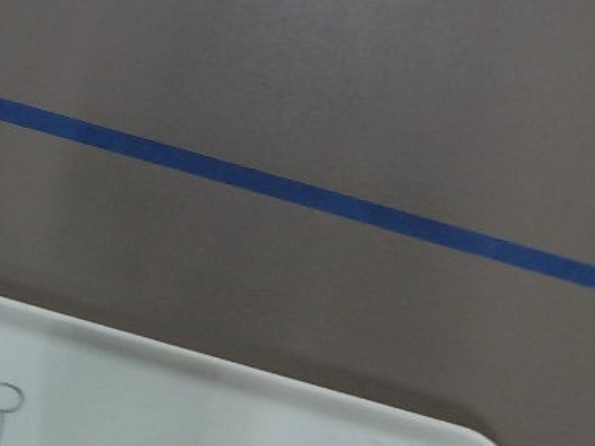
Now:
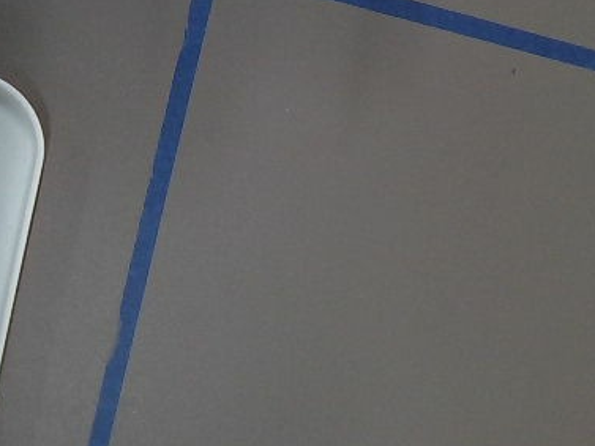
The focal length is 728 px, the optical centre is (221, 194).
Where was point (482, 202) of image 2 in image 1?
out of view
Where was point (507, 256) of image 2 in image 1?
out of view
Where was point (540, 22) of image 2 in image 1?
out of view
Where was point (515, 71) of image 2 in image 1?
out of view
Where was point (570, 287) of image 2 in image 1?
out of view
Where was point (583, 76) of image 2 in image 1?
out of view
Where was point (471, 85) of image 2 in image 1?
out of view
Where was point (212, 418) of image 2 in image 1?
out of view
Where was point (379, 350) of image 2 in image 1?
out of view
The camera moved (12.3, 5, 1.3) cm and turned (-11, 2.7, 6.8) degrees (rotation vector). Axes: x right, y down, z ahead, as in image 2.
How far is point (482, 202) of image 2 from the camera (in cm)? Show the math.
In image 1: out of view, so can't triangulate
Estimated depth: about 38.0 cm
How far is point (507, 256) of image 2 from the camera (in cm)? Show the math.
In image 1: out of view, so can't triangulate
Estimated depth: about 38.6 cm
